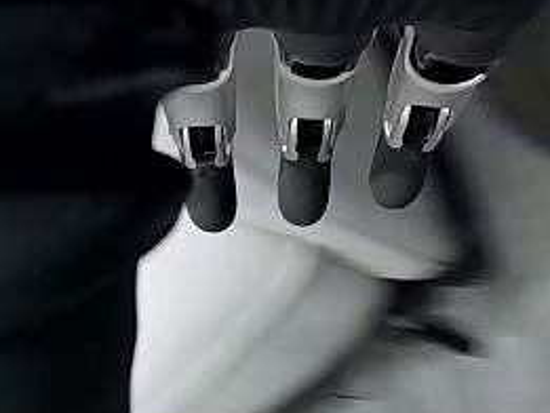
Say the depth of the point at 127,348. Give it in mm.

71mm.

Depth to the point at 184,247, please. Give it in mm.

527mm.

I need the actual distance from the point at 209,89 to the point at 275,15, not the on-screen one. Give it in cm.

6.2cm.

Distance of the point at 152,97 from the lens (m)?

0.058m.

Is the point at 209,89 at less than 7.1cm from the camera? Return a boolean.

False

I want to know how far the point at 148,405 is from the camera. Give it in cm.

58.5cm.

